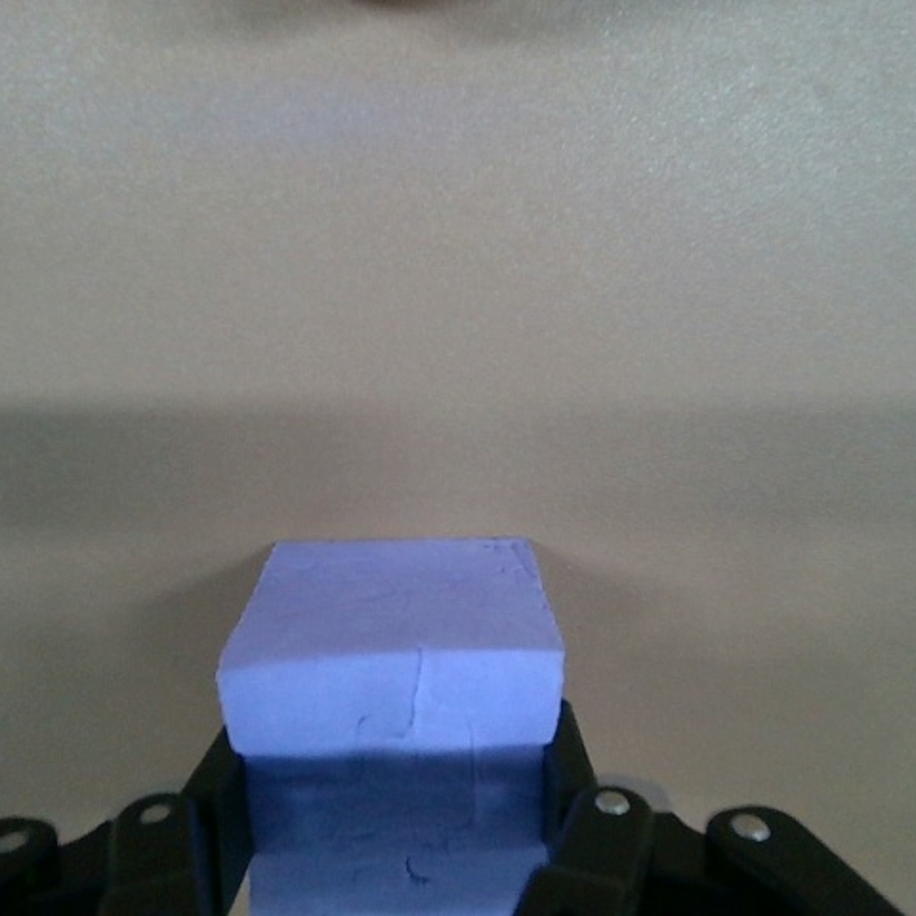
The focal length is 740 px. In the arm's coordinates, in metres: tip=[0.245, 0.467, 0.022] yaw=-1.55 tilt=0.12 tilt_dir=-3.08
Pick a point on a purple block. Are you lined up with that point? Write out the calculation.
Purple block: pixel (395, 647)
Going straight down, the gripper lands at: (403, 729)
Offset right in the picture ≈ 0.002 m
Offset up in the picture ≈ 0.037 m
Picture right, in the arm's axes = (cos(yaw), sin(yaw)) = (cos(-1.55), sin(-1.55)) = (0.021, -1.000)
Picture up, in the arm's axes = (-sin(yaw), cos(yaw)) = (1.000, 0.021)
Move = offset right · picture right + offset up · picture up = 0.002 · (0.021, -1.000) + 0.037 · (1.000, 0.021) = (0.037, -0.001) m
Goal = tip + move = (0.245, 0.467) + (0.037, -0.001) = (0.282, 0.466) m
Distance to move = √(0.037² + (-0.001)²) = 0.037 m
Lined up (within 0.02 m)? 0.037 ≥ 0.02, so no
